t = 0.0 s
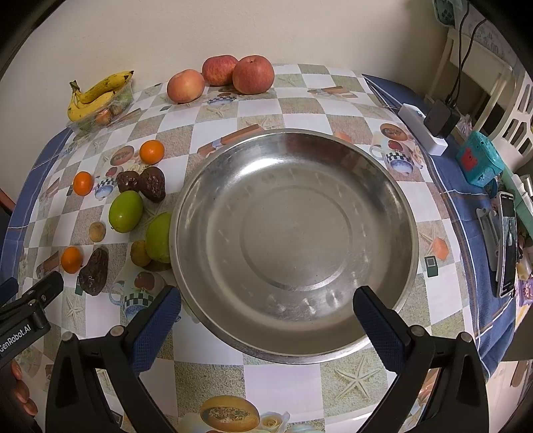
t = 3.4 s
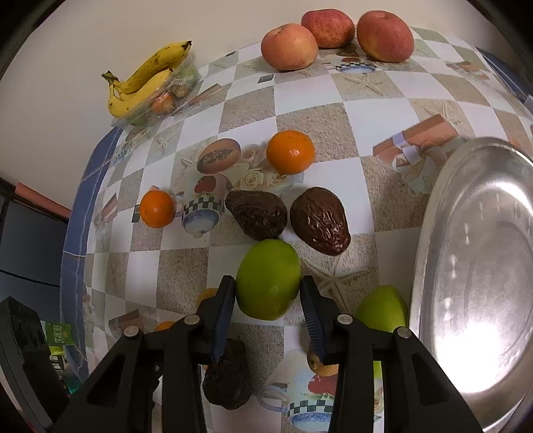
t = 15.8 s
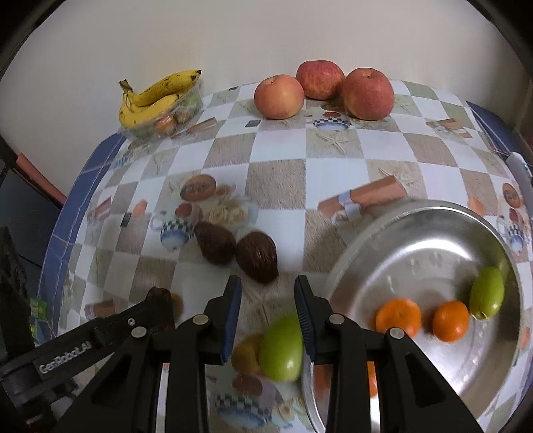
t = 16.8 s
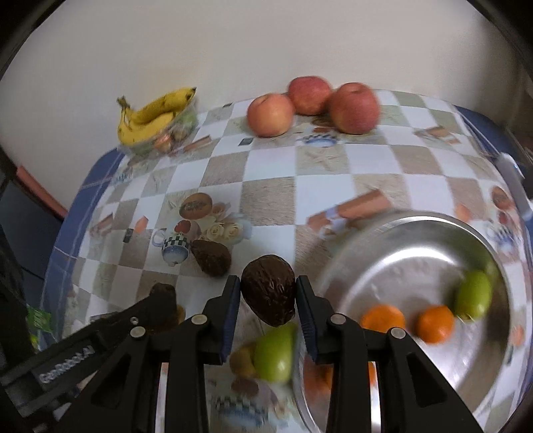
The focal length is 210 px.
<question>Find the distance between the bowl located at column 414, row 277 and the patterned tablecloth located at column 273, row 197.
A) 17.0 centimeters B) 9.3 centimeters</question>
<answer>A</answer>
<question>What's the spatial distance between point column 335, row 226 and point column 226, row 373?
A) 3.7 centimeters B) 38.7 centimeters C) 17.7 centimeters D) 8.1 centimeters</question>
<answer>C</answer>
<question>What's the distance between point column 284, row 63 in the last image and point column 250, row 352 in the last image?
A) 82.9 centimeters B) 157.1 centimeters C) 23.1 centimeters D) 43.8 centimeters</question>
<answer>D</answer>
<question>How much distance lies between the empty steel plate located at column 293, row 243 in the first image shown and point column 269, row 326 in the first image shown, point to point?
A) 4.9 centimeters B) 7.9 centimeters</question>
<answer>B</answer>
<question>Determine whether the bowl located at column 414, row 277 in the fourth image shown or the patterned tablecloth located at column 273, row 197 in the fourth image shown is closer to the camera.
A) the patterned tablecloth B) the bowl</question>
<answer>B</answer>
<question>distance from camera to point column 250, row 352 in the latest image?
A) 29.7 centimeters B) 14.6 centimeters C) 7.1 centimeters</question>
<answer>B</answer>
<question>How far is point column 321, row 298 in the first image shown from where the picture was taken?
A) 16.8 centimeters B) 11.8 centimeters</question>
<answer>A</answer>
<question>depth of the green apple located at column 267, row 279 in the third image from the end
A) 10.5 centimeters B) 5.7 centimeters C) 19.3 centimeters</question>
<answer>A</answer>
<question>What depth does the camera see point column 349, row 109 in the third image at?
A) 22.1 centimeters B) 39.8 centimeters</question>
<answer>A</answer>
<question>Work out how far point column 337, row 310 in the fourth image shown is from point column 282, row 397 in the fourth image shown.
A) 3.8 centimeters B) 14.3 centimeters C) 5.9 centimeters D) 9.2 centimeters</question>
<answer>D</answer>
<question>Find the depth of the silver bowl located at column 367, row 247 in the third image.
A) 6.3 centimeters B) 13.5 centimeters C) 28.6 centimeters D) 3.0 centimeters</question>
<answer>B</answer>
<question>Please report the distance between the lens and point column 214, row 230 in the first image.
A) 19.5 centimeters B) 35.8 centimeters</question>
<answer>A</answer>
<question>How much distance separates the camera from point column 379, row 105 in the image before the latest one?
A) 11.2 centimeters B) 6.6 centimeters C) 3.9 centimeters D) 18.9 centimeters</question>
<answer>D</answer>
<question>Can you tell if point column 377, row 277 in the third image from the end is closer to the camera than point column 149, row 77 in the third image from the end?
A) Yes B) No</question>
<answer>A</answer>
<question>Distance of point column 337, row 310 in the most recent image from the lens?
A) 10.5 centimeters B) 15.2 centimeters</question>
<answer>B</answer>
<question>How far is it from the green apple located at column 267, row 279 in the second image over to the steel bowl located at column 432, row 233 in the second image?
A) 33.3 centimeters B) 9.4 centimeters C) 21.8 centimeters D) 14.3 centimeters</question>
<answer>B</answer>
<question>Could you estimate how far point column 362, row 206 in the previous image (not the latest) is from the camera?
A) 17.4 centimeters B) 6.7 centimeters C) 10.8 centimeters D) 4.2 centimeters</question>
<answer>A</answer>
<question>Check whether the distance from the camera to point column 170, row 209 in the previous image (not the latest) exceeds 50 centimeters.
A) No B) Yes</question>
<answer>A</answer>
